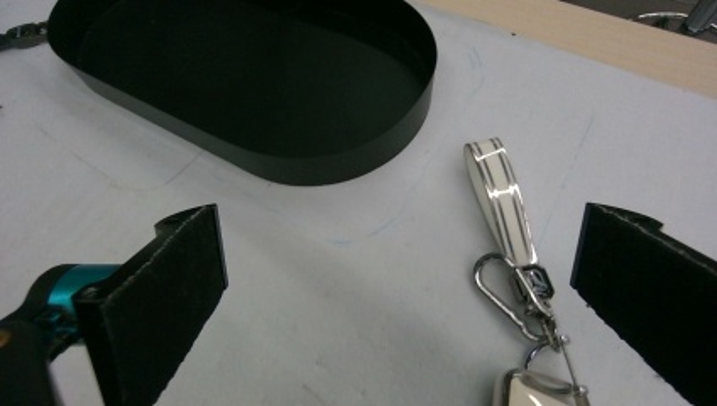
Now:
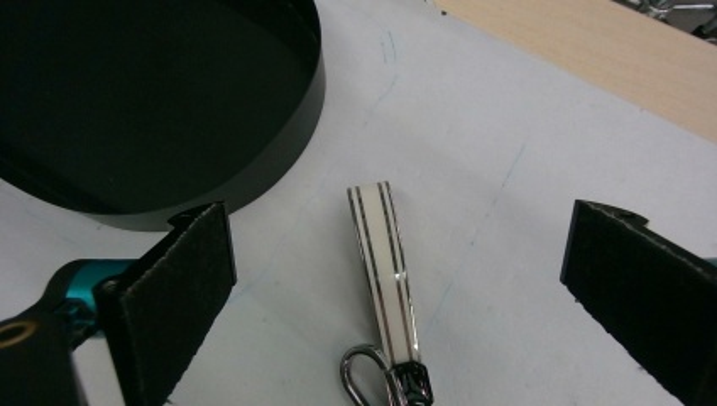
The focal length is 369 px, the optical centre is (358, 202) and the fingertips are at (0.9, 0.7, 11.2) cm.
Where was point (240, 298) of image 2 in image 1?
[386, 230]
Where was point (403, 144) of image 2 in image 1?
[496, 121]
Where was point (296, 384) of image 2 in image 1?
[438, 288]
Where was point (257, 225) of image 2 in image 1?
[391, 180]
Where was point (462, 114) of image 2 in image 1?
[539, 99]
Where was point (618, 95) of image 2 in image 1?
[661, 81]
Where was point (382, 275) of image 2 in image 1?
[500, 190]
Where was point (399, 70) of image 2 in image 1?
[485, 72]
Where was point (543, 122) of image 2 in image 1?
[605, 102]
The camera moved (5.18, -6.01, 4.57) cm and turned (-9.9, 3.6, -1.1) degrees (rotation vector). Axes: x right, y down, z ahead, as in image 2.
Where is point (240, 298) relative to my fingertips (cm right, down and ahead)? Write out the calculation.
Same point in image 1: (386, 230)
Lens distortion: small
Without the rotation = (386, 230) rotated by (9.9, -3.6, 1.1) degrees = (363, 166)
Shift in y = 166 - 298 = -132 px
Pixels from centre = 166 - 202 = -36 px
Depth = (focal length * move down - pixels from centre * move ahead) / shift = (369 * (-6.01) - (-36) * 4.57) / (-132) = (-2217.69 - (-164.52)) / (-132) = -2053.17 / (-132) = 15.6 cm
Right of the camera = (x - centre x) * depth / focal length = (240 - 358) * 15.6 / 369 = -5.0 cm
Down from the camera = (y - centre y) * depth / focal length = (298 - 202) * 15.6 / 369 = 4.1 cm
From the fingertips = (right, down, depth) - fingertips = (-5.0, 4.1, 15.6) - (0.9, 0.7, 11.2) = (-5.9, 3.4, 4.4) cm
Between the fingers? no
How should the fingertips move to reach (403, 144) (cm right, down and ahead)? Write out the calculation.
Same point in image 1: (496, 121)
Lens distortion: small
Without the rotation = (496, 121) rotated by (9.9, -3.6, 1.1) degrees = (479, 56)
Shift in y = 56 - 144 = -88 px
Pixels from centre = 56 - 202 = -146 px
Depth = (focal length * move down - pixels from centre * move ahead) / shift = (369 * (-6.01) - (-146) * 4.57) / (-88) = (-2217.69 - (-667.22)) / (-88) = -1550.47 / (-88) = 17.6 cm
Right of the camera = (x - centre x) * depth / focal length = (403 - 358) * 17.6 / 369 = 2.1 cm
Down from the camera = (y - centre y) * depth / focal length = (144 - 202) * 17.6 / 369 = -2.8 cm
From the fingertips = (right, down, depth) - fingertips = (2.1, -2.8, 17.6) - (0.9, 0.7, 11.2) = (1.2, -3.5, 6.4) cm
Between the fingers? no
